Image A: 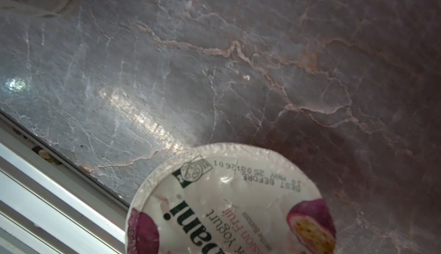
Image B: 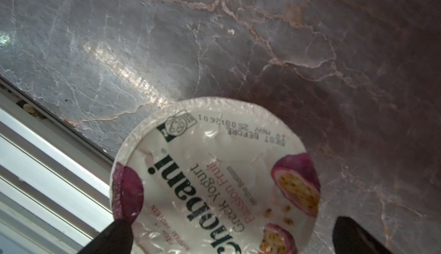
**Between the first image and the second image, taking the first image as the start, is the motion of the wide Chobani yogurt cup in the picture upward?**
yes

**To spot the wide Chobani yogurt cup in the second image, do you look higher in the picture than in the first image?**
yes

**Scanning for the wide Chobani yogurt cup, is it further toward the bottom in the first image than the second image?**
yes

